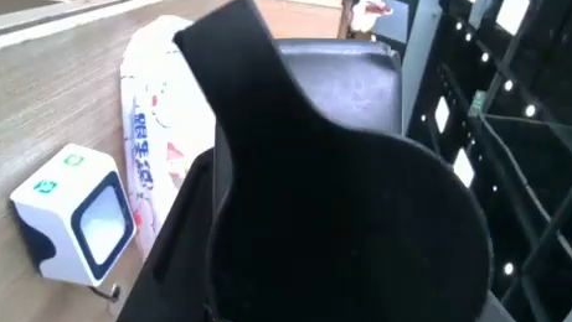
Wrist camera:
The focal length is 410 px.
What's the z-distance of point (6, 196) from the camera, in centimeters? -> 33 cm
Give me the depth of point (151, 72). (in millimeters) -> 482 mm
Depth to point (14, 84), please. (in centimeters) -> 32 cm
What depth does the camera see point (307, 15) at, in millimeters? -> 940 mm
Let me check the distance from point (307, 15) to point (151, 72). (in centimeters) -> 55 cm
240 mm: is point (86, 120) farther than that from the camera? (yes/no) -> yes
